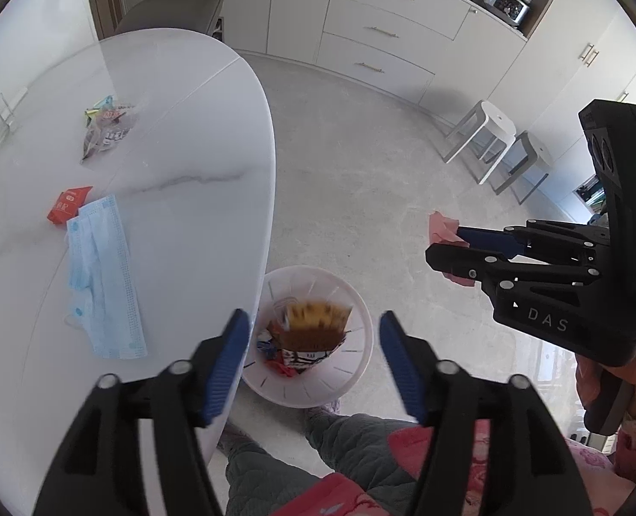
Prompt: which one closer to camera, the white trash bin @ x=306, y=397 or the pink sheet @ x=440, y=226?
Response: the pink sheet

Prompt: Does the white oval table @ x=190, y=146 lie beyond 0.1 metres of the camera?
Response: yes

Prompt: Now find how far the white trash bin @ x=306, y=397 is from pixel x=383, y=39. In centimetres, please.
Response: 186.0 centimetres

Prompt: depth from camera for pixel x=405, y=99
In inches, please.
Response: 61.7 inches

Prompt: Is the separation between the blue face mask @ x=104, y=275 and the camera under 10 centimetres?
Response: no

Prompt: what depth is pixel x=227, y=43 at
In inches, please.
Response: 58.6 inches

